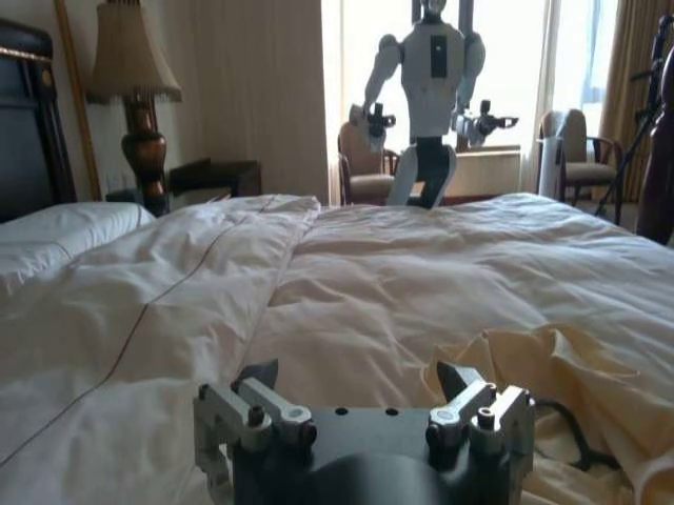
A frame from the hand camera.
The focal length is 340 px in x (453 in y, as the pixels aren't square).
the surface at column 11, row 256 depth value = 84.4cm
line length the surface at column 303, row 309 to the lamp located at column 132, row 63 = 157.4cm
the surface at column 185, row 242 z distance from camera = 86.4cm
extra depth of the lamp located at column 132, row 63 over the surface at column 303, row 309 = 98.4cm
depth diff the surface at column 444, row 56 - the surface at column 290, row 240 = 57.8cm
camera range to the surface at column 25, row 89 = 134.9cm
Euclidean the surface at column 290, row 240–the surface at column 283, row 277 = 17.5cm
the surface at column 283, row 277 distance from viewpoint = 84.7cm
